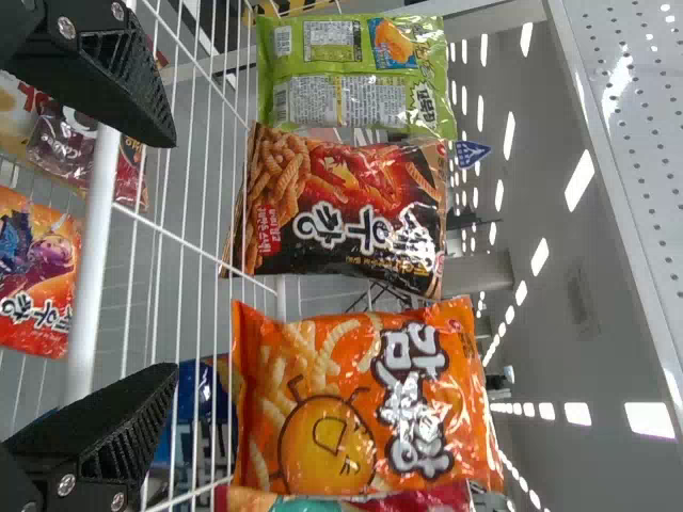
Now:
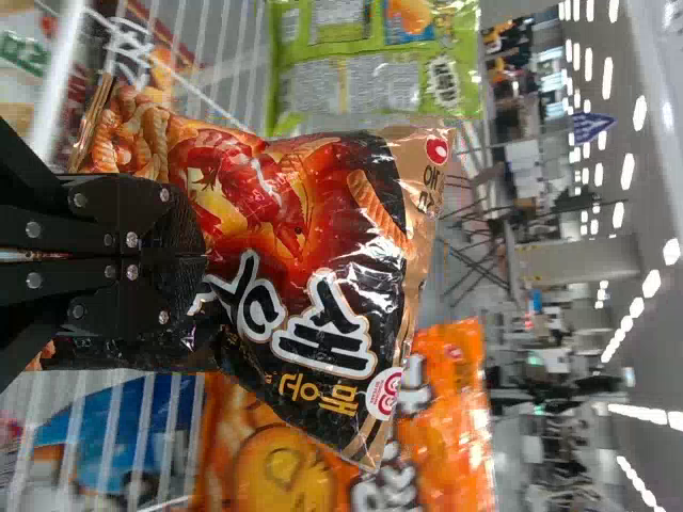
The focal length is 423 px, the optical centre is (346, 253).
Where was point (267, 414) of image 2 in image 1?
[308, 386]
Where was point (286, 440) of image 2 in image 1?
[328, 409]
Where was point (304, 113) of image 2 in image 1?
[302, 123]
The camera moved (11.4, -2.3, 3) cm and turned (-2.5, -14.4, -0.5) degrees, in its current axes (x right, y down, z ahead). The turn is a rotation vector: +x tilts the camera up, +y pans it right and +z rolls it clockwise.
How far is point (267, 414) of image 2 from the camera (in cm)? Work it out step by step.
Same point in image 1: (308, 386)
Lens distortion: small
Corrected for the turn = (308, 386) rotated by (2.5, 14.4, 0.5) degrees = (414, 367)
Parallax in x = 414 − 267 = 147 px
Pixels from centre = 414 − 346 = 68 px
Depth = (focal length × move right − pixels from centre × move ahead) ÷ parallax = (423 × 11.4 − 68 × 3) ÷ 147 = (4822.2 − 204) ÷ 147 = 4618.2 ÷ 147 = 31.4 cm
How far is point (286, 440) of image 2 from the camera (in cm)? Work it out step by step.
Same point in image 1: (328, 409)
Lens distortion: small
Corrected for the turn = (328, 409) rotated by (2.5, 14.4, 0.5) degrees = (434, 392)
Parallax in x = 434 − 286 = 148 px
Pixels from centre = 434 − 346 = 88 px
Depth = (focal length × move right − pixels from centre × move ahead) ÷ parallax = (423 × 11.4 − 88 × 3) ÷ 148 = (4822.2 − 264) ÷ 148 = 4558.2 ÷ 148 = 30.8 cm
